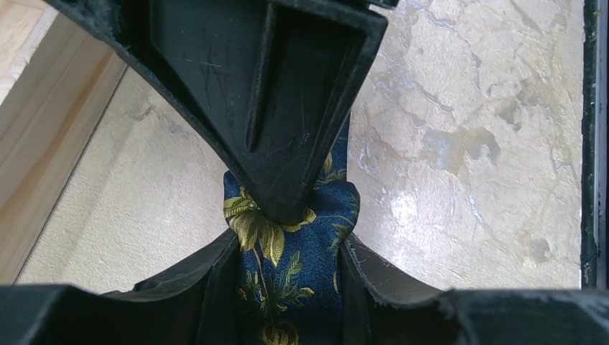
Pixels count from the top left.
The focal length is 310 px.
Input: How far from the surface at (271, 249) is the surface at (429, 90)?
Output: 5.7 in
Input: depth from camera for the surface at (256, 109)
Output: 3.1 in
Input: What's the 3D distance the surface at (256, 109) to the surface at (412, 217)?
Output: 4.8 in
Input: Estimate the distance from the camera to the surface at (412, 217).
Output: 6.7 in
Input: Work out how far the surface at (370, 175) is from the camera's viewpoint.
Output: 6.8 in
Input: Estimate depth: the surface at (271, 249).
Output: 4.2 in
Input: What is the depth value of the surface at (429, 90)?
Output: 7.6 in
Input: Need depth of the surface at (526, 155) from the camera.
Output: 7.3 in
